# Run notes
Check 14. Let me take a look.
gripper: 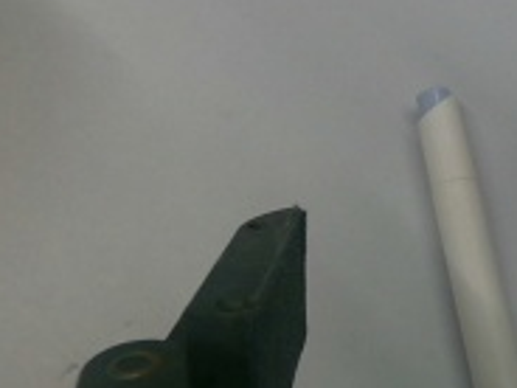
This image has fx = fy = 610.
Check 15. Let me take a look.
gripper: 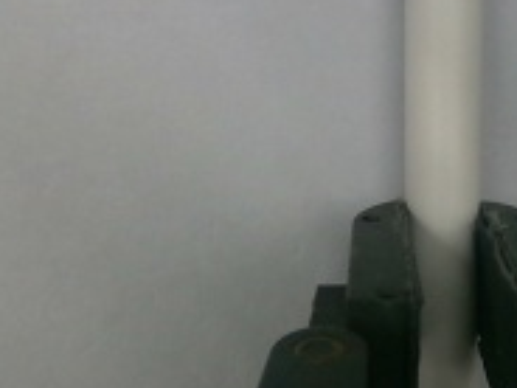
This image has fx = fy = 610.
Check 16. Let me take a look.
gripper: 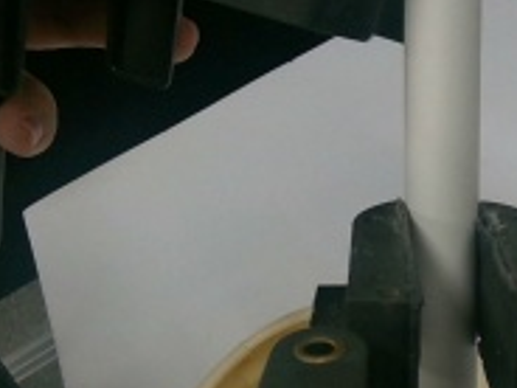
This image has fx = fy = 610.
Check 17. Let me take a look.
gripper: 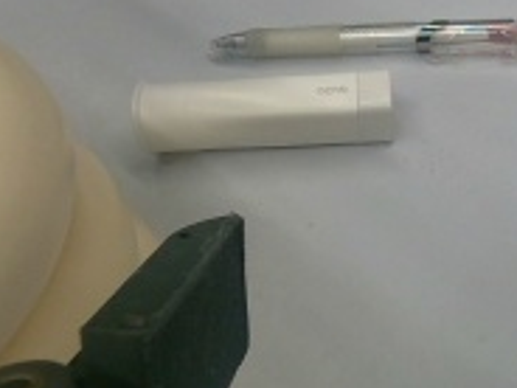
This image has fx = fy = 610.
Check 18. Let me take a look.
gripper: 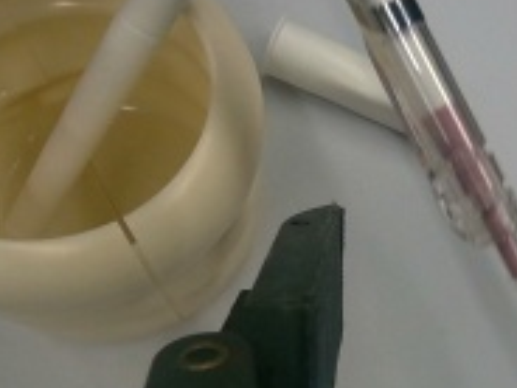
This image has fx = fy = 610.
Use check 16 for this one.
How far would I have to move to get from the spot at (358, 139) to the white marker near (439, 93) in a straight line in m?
Close to 0.343 metres.

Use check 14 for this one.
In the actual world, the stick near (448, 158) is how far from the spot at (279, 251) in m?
That's roughly 0.091 metres.

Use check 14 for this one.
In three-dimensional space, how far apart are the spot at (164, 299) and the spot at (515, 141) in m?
About 0.109 metres apart.

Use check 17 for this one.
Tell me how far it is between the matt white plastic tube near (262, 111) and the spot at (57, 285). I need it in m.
The distance is about 0.103 metres.

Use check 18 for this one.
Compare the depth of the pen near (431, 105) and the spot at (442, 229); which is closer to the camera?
The pen near (431, 105) is the nearer one.

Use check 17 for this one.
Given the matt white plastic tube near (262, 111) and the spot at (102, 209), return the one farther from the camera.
The matt white plastic tube near (262, 111) is further away.

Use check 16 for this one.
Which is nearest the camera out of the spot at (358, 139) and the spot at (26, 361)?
That's the spot at (358, 139).

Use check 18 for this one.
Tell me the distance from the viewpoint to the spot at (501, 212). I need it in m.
Its depth is about 0.116 metres.

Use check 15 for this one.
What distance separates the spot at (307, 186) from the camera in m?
It's about 0.110 metres away.

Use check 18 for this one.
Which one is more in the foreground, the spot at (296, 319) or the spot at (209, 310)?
the spot at (296, 319)

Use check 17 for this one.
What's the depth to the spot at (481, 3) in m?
It's about 0.248 metres away.

